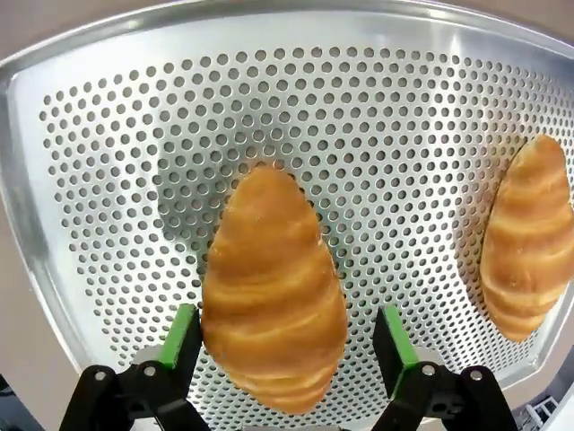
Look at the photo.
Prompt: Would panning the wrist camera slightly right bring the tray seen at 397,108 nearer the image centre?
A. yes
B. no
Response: A. yes

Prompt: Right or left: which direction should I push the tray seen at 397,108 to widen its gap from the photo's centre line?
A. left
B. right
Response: B. right

